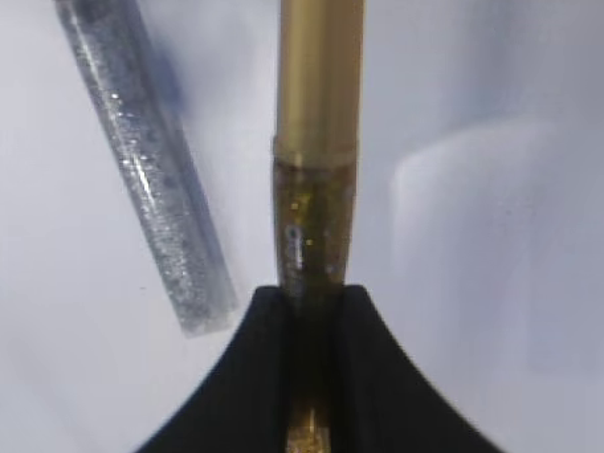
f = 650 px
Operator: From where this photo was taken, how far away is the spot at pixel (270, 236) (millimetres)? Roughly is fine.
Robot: 179 millimetres.
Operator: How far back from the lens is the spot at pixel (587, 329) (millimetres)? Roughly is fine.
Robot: 177 millimetres.
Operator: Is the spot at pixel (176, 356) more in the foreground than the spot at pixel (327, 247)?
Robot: No.
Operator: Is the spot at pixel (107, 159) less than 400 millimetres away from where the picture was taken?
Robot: Yes.
